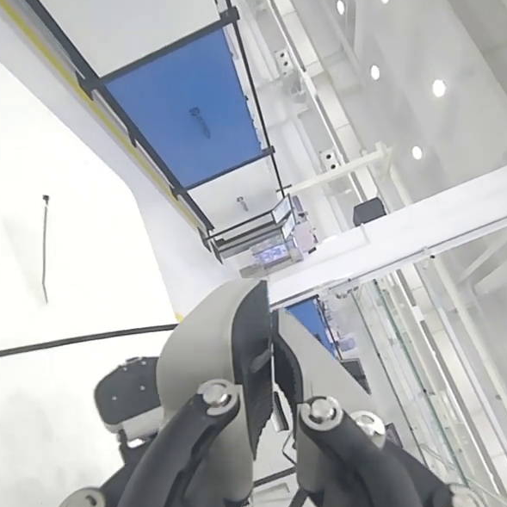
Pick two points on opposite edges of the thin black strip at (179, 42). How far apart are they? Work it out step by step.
Real size ≈ 82.1 cm
Endpoints: (103, 84), (236, 12)
Size in pixels = sqrt((236 - 103)^2 + (84 - 12)^2) = 151 px
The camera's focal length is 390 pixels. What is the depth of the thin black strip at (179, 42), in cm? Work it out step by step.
Depth = focal length * real size / size in pixels = 390 * 82.1 / 151 = 212.0 cm
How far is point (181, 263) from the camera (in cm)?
269.6
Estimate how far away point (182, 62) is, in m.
2.180
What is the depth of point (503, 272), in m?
4.191
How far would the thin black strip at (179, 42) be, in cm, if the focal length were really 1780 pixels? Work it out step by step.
Depth = focal length * real size / size in pixels = 1780 * 82.1 / 151 = 967.8 cm
